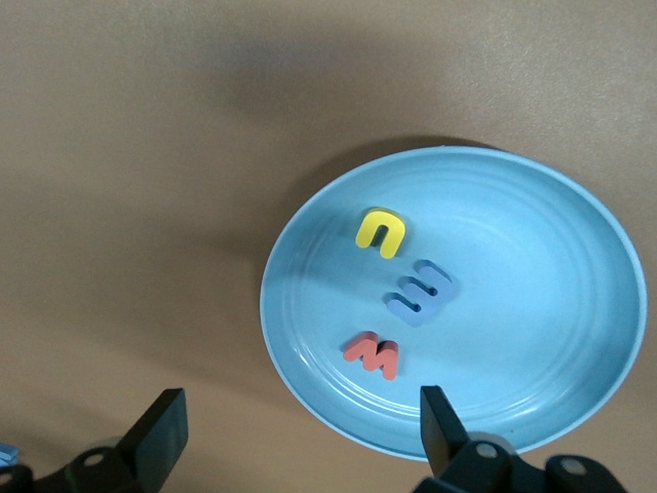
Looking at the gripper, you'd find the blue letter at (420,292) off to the right in this shot.
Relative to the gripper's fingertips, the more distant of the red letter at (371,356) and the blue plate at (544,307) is the blue plate.
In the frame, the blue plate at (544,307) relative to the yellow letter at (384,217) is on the right.
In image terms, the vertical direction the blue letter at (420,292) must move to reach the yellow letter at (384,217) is up.
